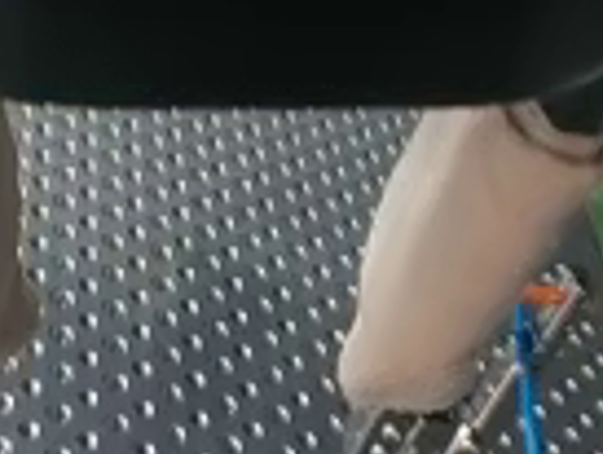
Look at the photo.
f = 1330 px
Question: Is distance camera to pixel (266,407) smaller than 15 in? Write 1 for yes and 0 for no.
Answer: 0

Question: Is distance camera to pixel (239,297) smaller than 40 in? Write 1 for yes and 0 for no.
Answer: 1

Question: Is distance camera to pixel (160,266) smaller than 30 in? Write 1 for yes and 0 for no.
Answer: 1

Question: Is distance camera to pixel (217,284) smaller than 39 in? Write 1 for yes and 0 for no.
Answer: 1

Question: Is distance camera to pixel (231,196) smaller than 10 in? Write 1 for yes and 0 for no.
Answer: 0

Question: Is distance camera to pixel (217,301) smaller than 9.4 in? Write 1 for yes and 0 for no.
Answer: 0

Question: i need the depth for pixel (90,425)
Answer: 17.5 in.

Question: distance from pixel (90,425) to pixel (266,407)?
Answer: 2.8 in.

